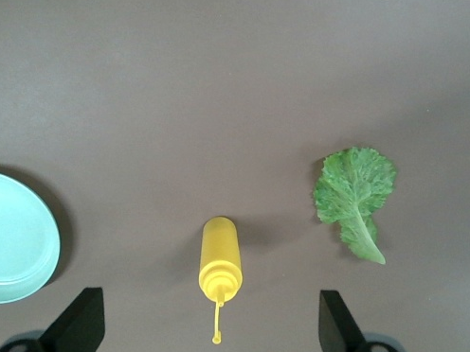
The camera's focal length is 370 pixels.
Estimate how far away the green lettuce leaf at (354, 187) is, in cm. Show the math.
True size ≈ 13.8 cm
Edge pixels: (347, 245), (359, 149)
Size in the image = √((359 − 347)² + (245 − 149)²) = 97 px
Depth = focal length × true size ÷ size in the image = 370 × 13.8 ÷ 97 = 52.6 cm
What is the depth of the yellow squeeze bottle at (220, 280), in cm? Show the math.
True size ≈ 4.6 cm
Edge pixels: (199, 280), (242, 280)
Size in the image = 242 − 199 = 43 px
Depth = focal length × true size ÷ size in the image = 370 × 4.6 ÷ 43 = 39.6 cm
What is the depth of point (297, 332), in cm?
58.3
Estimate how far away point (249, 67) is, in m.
0.478
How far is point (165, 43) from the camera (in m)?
0.466
